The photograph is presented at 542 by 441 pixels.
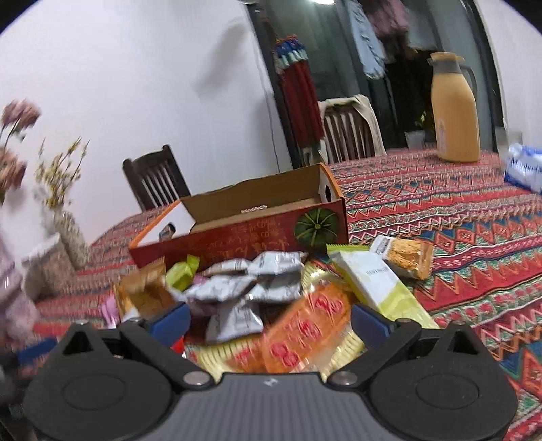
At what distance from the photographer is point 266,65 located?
1590 mm

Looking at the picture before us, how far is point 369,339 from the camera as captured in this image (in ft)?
0.336

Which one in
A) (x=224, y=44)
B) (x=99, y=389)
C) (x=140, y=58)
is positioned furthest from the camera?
(x=224, y=44)

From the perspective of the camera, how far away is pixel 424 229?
308 millimetres

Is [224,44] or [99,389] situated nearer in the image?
[99,389]

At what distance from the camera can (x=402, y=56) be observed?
2.299 m

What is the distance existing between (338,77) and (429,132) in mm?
2214

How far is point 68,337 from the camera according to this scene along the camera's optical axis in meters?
0.061

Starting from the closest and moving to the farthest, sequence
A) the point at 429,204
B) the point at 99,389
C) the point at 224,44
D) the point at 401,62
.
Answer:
the point at 99,389, the point at 429,204, the point at 224,44, the point at 401,62

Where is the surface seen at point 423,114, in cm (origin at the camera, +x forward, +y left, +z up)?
(290.7, -228.6, 196.1)

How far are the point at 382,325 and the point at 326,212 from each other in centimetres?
22.5

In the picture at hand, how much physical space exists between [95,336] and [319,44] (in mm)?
2373

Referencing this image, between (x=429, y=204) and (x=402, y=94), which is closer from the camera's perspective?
(x=429, y=204)

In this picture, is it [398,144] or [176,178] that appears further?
[398,144]

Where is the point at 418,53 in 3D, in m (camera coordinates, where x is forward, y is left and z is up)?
(2.384, -2.131, 2.776)

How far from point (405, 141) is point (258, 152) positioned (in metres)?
2.524

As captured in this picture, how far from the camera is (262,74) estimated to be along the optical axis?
1.678 meters

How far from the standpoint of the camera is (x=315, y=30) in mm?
1546

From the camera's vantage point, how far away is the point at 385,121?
278.5 centimetres

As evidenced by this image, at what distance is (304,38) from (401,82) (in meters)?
1.967

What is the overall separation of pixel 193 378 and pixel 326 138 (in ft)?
5.665

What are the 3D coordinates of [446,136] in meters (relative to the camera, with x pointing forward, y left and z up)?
(0.516, -0.476, 0.296)

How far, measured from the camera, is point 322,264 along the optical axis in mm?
311
